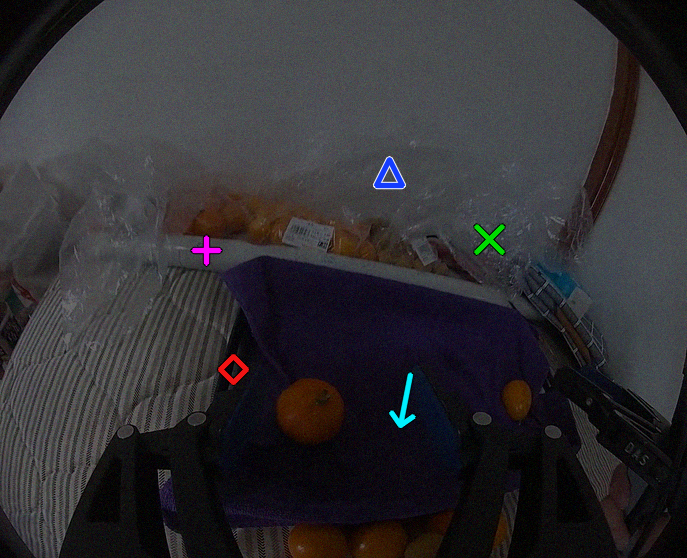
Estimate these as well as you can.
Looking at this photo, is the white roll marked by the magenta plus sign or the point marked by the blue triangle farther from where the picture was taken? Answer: Between the white roll marked by the magenta plus sign and the point marked by the blue triangle, the one lying at greater depth is the point marked by the blue triangle.
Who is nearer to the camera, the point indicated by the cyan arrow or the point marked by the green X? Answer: Between the point marked by the green X and the point indicated by the cyan arrow, the nearer to the camera turns out to be the point indicated by the cyan arrow.
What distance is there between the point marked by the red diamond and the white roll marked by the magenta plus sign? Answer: Straight-line distance, the point marked by the red diamond to the white roll marked by the magenta plus sign: 0.132 meters.
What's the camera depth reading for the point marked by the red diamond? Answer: The point marked by the red diamond appears at a camera distance of 0.169 meters.
